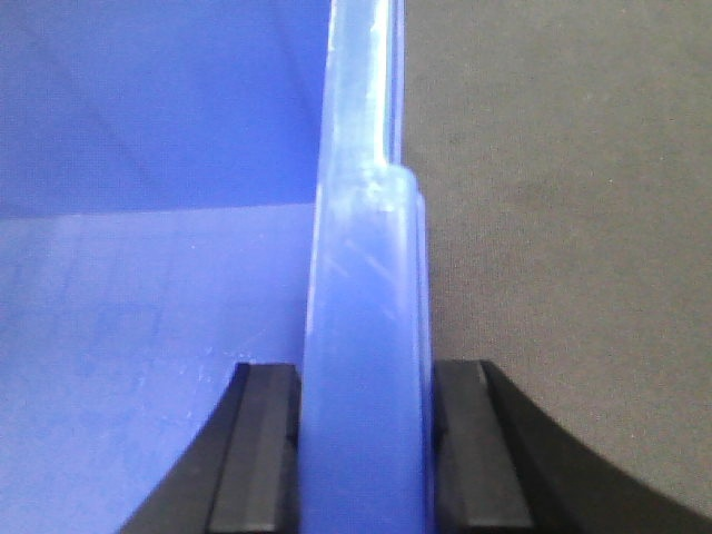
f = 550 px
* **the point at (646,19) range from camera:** 24.2 inches.
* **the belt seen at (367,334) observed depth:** 4.1 inches.
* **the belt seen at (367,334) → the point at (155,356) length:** 8.8 inches.
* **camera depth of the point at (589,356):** 16.1 inches.
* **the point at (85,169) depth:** 11.9 inches.
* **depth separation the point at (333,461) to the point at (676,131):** 16.9 inches.
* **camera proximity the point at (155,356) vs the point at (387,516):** The point at (387,516).
